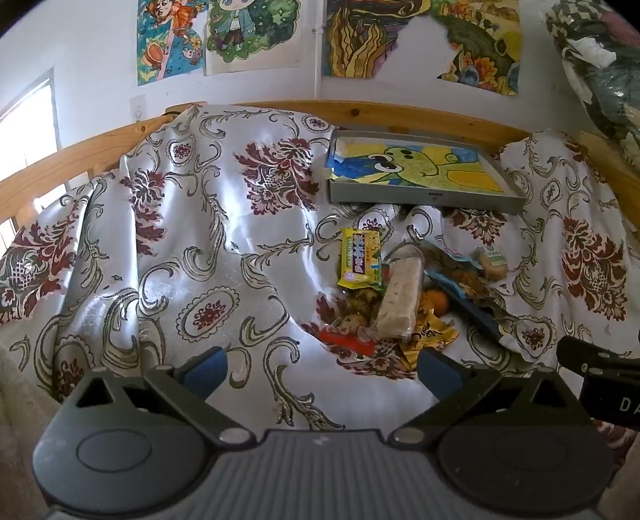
A gripper closing on the yellow snack at (361, 244) needs an opening of about 50 mm.
The depth of the floral satin cloth at (210, 241) is 358 mm.
A string stretched from the floral satin cloth at (210, 241) to the yellow snack at (361, 244) would measure 199 mm.
